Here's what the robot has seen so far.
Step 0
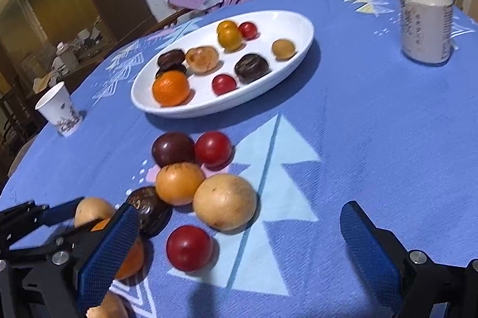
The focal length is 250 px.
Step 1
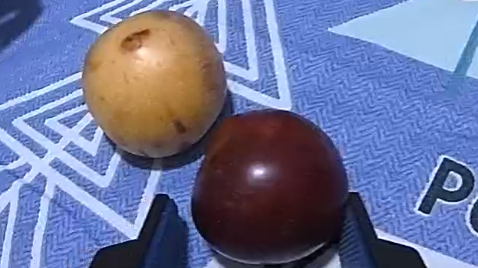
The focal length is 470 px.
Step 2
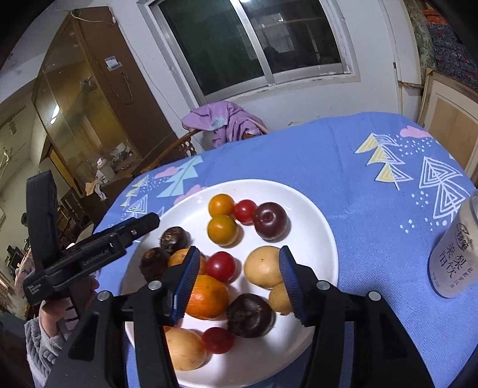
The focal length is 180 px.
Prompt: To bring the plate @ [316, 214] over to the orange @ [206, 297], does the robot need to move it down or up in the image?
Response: Down

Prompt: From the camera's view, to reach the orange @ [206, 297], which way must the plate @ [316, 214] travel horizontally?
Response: Left

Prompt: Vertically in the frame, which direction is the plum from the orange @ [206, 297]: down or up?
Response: Up

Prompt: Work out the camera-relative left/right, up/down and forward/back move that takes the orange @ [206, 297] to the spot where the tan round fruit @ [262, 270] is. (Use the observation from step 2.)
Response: Right: 47 millimetres, up: 19 millimetres, forward: 15 millimetres

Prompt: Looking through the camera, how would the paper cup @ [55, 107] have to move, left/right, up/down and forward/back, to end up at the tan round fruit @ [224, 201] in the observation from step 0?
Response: Right: 314 millimetres, down: 91 millimetres, back: 195 millimetres

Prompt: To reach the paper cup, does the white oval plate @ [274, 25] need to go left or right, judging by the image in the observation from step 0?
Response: Left

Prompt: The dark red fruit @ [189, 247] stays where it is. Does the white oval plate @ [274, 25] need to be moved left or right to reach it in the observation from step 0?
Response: Left

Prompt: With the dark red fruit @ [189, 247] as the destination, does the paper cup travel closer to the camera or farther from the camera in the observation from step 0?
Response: Closer

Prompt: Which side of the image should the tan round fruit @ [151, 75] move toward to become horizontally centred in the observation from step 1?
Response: Right

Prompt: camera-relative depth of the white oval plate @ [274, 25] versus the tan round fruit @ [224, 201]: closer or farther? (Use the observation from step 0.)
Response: Farther

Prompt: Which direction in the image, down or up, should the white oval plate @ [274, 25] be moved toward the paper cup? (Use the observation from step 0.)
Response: Down

